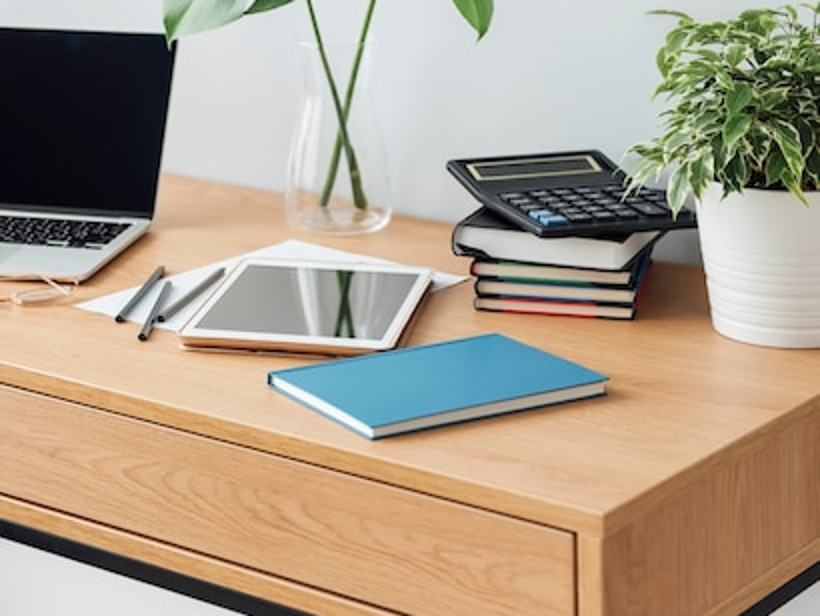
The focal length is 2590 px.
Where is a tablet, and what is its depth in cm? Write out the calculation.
Position in the image: (309, 307)
Edge pixels: (191, 319), (423, 297)
Apparent size = sqrt((423 - 191)**2 + (319 - 297)**2) = 233 px
Actual size ~ 18.1 cm
Depth = focal length * actual size / apparent size = 2590 * 18.1 / 233 = 201.2 cm
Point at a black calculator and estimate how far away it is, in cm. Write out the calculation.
Position in the image: (567, 195)
Edge pixels: (451, 173), (697, 221)
Apparent size = sqrt((697 - 451)**2 + (221 - 173)**2) = 251 px
Actual size ~ 20.0 cm
Depth = focal length * actual size / apparent size = 2590 * 20.0 / 251 = 206.4 cm
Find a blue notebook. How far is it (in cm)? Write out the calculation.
Position in the image: (437, 383)
Edge pixels: (269, 383), (601, 375)
Apparent size = sqrt((601 - 269)**2 + (383 - 375)**2) = 332 px
Actual size ~ 23.6 cm
Depth = focal length * actual size / apparent size = 2590 * 23.6 / 332 = 184.1 cm
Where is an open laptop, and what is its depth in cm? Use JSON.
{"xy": [11, 153], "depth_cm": 234.1}
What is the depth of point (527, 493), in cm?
170.1
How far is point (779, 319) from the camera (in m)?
1.925
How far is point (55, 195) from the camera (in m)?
2.322
